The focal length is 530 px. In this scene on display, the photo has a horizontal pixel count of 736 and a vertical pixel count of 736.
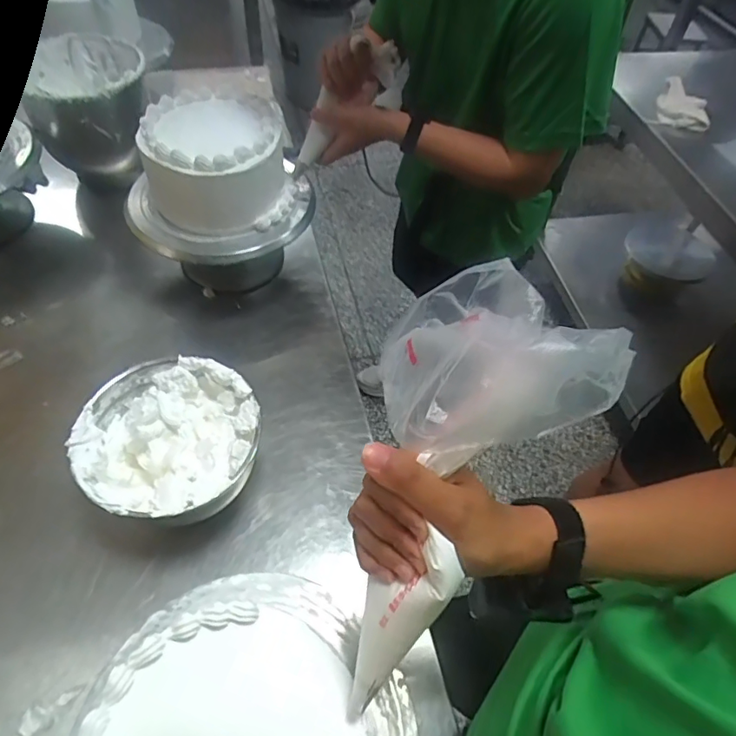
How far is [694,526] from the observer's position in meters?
0.36

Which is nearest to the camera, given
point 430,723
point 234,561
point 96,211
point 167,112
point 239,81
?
point 430,723

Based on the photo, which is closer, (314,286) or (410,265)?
(314,286)

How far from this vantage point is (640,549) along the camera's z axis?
35.1cm

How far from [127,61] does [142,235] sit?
416mm

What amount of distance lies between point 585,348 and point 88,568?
0.62 meters

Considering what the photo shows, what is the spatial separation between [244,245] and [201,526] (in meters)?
0.40

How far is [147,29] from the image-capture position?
3.506ft

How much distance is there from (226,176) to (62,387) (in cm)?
38.8

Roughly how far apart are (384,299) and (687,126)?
3.241 ft

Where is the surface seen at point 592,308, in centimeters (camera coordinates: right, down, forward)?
(81.4, -21.6, 190.7)

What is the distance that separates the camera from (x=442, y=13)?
2.451 feet

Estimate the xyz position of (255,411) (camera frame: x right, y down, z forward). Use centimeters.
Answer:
(-13.4, 5.2, 62.8)

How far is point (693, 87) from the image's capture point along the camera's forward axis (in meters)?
1.58

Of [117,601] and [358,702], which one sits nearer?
[358,702]

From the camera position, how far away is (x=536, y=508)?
354 mm

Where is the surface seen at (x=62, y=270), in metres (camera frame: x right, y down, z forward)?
(-0.590, -0.189, 1.017)

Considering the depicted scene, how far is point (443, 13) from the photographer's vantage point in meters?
0.74

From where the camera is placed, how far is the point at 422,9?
0.75 m

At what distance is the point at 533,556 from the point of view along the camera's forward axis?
32.8 centimetres

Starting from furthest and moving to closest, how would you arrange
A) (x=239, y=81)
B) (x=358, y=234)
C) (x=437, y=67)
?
(x=358, y=234), (x=239, y=81), (x=437, y=67)

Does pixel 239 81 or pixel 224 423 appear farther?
pixel 239 81

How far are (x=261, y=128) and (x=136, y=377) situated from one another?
1.223 ft
